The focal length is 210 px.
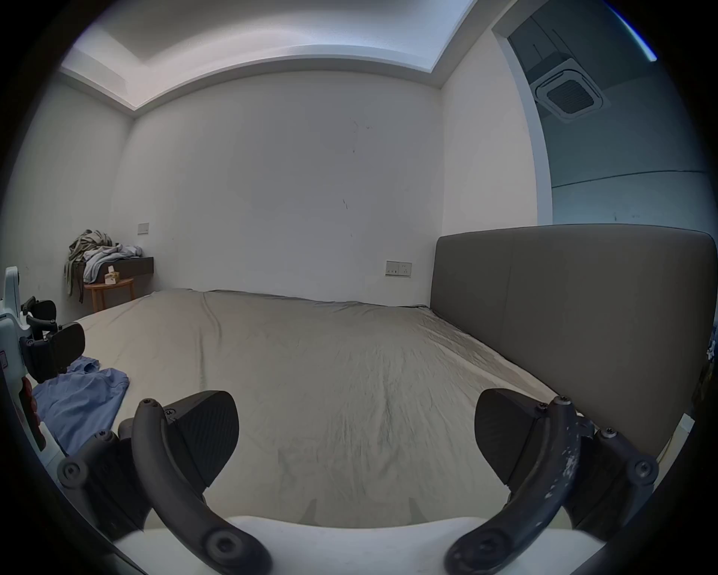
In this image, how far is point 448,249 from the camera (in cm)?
117.2

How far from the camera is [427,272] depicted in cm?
142.2

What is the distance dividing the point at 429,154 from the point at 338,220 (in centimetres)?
84.2

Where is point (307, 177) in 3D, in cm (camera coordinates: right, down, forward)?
(-34.7, -73.7, 126.2)

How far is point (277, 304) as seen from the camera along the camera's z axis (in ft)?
3.914

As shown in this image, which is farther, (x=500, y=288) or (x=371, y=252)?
(x=371, y=252)

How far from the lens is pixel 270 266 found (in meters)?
1.338

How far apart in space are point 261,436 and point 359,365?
14.59 inches

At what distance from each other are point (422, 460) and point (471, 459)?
0.313ft

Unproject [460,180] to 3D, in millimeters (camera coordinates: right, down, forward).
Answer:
(634, -676, 1128)

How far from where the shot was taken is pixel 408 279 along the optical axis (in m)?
1.429

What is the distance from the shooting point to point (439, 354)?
0.724m

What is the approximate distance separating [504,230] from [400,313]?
748 mm

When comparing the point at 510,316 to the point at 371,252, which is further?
the point at 371,252

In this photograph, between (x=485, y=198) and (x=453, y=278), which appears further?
(x=453, y=278)

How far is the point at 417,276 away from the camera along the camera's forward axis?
1.428 metres

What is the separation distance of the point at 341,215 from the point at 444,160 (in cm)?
87.8

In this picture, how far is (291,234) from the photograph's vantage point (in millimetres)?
1317

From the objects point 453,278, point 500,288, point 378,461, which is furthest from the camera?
point 453,278

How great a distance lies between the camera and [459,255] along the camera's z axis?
105.5 cm

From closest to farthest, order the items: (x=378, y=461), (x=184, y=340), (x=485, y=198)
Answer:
(x=378, y=461) < (x=184, y=340) < (x=485, y=198)

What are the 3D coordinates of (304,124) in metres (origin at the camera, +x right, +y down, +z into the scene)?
(-0.391, -1.170, 1.187)

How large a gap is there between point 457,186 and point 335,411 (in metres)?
1.365
